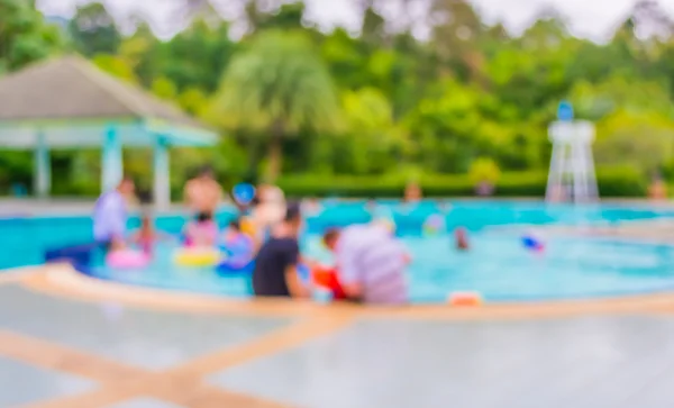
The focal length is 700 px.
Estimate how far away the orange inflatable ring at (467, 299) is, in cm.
563.5
